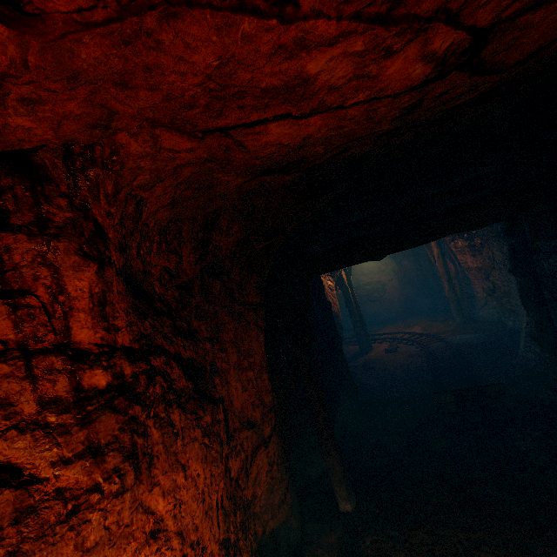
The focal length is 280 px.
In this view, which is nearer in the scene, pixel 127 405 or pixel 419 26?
pixel 419 26

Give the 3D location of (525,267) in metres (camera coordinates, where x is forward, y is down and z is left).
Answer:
(5.49, -0.21, -4.86)

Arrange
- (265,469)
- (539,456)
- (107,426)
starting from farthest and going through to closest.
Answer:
1. (539,456)
2. (265,469)
3. (107,426)

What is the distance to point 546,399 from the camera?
17.9 ft

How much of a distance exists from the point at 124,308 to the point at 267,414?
2.54m

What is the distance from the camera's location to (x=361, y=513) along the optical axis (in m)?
4.28

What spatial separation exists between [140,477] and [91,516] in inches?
14.1

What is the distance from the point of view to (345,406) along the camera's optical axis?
6.45m

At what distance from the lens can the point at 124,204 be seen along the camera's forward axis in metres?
1.66

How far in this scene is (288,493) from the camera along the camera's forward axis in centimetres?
414

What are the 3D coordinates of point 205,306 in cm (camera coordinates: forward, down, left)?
(297, 30, 77)

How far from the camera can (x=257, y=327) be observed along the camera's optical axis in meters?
3.43

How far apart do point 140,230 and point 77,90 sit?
1.12 m

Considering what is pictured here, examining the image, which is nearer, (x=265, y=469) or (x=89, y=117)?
(x=89, y=117)

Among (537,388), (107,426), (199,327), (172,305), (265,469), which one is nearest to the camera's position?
(107,426)

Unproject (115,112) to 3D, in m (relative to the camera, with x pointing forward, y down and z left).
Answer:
(1.21, -0.72, 0.71)

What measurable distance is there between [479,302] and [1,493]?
1370 centimetres

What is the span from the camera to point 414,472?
460 centimetres

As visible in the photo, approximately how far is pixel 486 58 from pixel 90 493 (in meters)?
2.97

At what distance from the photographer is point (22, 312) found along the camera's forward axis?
130 cm

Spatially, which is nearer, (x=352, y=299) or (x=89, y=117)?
(x=89, y=117)

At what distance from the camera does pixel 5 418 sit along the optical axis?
4.34 feet

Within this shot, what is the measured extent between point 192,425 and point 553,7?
3272 millimetres
